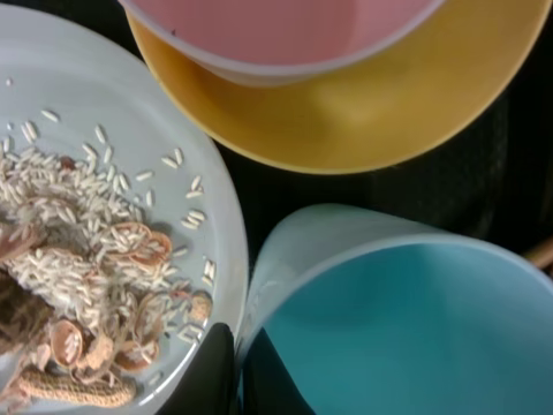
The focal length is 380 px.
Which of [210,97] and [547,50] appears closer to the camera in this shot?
[210,97]

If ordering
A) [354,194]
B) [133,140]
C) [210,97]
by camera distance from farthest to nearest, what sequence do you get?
[354,194] > [133,140] > [210,97]

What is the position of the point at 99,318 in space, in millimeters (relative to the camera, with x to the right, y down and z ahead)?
(-68, 43, 137)

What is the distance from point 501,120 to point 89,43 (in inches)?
6.41

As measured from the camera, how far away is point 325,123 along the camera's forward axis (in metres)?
0.150

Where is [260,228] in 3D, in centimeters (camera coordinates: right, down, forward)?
(-0.7, 0.9, 15.8)

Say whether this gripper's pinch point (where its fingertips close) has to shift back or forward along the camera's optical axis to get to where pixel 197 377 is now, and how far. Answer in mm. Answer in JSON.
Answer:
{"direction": "back", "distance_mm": 29}

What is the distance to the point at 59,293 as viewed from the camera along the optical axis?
0.131 meters

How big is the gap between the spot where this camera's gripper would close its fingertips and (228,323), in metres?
0.059

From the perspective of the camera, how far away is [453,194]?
0.166 metres

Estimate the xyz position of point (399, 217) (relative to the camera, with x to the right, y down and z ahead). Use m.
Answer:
(0.050, 0.004, 0.162)

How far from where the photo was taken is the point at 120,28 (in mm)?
141

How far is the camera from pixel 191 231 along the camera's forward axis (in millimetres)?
149

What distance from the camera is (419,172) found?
6.42 inches

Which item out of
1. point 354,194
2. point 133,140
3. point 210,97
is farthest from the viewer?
point 354,194

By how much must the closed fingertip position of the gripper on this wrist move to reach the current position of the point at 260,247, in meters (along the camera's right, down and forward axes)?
(0.004, -0.018, 0.063)

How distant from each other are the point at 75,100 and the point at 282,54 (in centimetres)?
8.1

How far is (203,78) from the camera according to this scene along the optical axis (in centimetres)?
12.0

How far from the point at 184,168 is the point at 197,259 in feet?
0.126

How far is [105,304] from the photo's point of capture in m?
0.139

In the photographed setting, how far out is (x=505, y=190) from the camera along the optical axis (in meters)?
0.166

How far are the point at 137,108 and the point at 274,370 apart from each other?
10.7cm

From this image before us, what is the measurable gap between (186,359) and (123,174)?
8.2cm

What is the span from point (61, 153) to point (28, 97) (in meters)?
0.025

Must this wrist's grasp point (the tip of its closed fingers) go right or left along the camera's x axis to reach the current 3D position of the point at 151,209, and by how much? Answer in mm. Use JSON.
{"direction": "left", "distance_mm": 40}

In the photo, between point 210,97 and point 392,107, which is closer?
point 210,97
